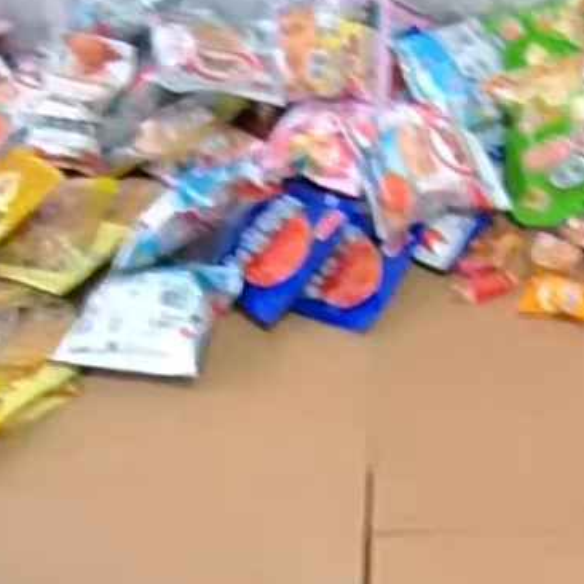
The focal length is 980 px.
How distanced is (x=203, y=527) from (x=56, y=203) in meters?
0.297

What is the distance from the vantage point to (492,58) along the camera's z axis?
0.904 meters

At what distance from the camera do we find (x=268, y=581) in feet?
2.215

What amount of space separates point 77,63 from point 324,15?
23.0 centimetres

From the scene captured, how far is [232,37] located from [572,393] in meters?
0.450

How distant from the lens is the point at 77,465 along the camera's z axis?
0.742 meters

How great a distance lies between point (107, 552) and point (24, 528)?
2.39 inches

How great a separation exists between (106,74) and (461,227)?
1.185ft

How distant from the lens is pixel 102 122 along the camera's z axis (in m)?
0.935

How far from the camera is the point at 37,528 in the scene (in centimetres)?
72.1

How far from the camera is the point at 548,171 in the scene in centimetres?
84.1

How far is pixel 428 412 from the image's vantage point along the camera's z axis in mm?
718

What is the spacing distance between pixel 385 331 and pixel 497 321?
9.0cm

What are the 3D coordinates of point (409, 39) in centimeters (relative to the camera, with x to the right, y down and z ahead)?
(11.1, -24.1, 91.1)

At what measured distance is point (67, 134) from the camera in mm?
923

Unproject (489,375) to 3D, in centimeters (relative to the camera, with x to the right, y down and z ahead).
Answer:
(14.9, 6.3, 74.1)

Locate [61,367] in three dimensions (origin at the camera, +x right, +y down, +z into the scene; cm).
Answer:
(-17.0, 5.4, 77.9)

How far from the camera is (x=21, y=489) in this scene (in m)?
0.734
